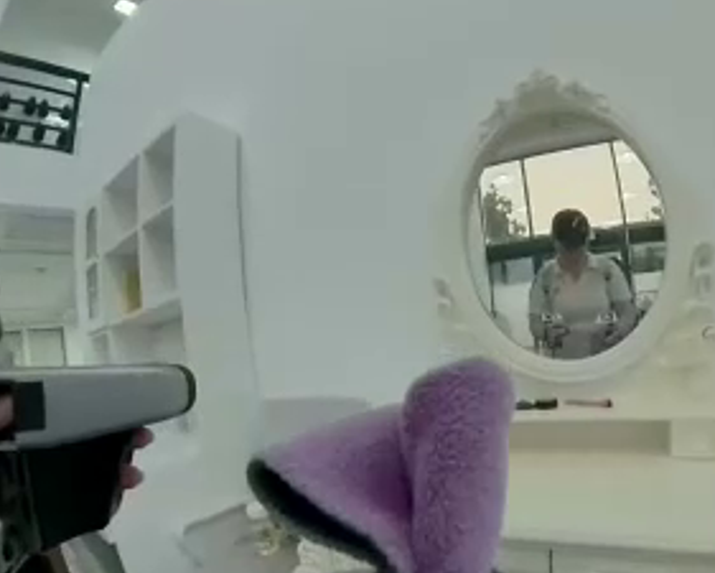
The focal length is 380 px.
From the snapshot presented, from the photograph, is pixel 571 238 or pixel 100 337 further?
pixel 100 337

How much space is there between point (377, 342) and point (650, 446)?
28.15 inches

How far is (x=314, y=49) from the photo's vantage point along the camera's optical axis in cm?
132.6

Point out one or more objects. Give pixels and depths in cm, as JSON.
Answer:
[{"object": "cloth", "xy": [441, 533], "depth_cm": 8.2}]

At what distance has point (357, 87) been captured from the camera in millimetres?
1175

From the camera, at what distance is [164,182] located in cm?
155.2

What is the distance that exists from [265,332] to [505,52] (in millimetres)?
1100

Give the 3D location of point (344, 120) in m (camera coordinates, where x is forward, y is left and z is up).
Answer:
(1.191, 0.048, 0.505)

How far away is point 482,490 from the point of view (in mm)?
84

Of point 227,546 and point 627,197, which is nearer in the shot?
point 627,197

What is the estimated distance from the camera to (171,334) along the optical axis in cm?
152.6

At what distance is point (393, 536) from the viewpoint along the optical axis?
8.6 cm

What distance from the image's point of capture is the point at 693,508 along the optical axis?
32.4 centimetres

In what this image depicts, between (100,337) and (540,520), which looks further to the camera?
(100,337)

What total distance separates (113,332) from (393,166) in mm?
1432

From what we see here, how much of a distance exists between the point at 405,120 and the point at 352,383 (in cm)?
74.5

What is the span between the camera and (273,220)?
1.362 meters

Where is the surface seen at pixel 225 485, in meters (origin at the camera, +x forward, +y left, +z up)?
(1.135, 0.456, -0.620)
